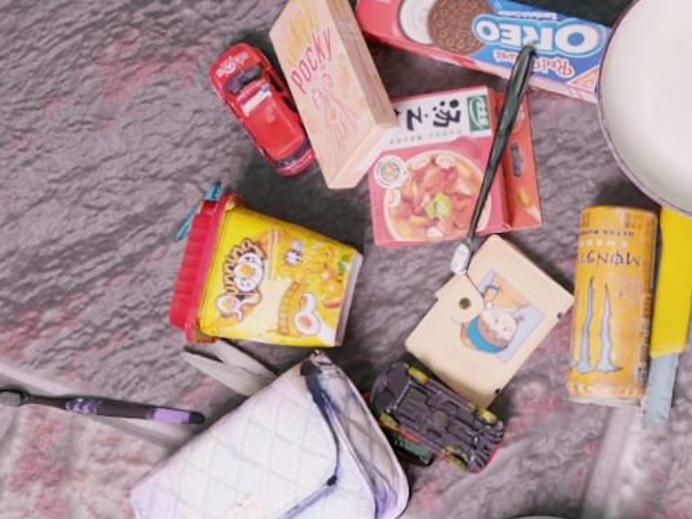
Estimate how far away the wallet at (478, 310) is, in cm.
99.3
